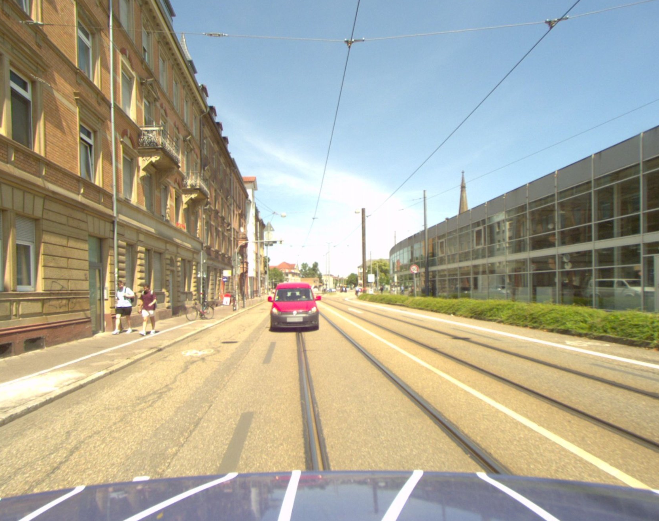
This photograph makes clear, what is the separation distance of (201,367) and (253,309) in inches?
825

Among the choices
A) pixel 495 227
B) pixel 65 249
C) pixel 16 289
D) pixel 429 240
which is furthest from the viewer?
pixel 429 240

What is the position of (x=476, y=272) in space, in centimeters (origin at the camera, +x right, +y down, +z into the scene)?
(1151, 110, 2998)

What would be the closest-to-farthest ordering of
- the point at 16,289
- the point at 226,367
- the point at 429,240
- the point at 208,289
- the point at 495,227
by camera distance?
the point at 226,367 < the point at 16,289 < the point at 208,289 < the point at 495,227 < the point at 429,240

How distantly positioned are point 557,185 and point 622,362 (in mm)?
13870

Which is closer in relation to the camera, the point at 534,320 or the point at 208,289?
the point at 534,320

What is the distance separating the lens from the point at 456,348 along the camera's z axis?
382 inches

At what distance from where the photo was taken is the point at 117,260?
12.6 metres

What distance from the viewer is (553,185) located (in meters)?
19.9

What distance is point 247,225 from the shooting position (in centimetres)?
5083

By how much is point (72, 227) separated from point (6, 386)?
18.9ft

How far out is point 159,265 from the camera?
17.6 meters

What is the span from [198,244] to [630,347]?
73.7 feet

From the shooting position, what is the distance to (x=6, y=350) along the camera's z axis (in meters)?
7.30

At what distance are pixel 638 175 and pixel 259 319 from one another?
1803cm

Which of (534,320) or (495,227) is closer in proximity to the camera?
(534,320)

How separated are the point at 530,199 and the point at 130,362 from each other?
2166cm

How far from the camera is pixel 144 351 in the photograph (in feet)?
30.6

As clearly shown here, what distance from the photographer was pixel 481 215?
26.8 meters

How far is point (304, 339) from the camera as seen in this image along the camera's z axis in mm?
11580

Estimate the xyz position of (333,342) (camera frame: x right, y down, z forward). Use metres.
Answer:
(0.08, 2.51, 10.87)

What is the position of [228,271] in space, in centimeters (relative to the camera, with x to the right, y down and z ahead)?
(-942, 108, 3251)

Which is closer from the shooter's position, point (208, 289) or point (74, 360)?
point (74, 360)
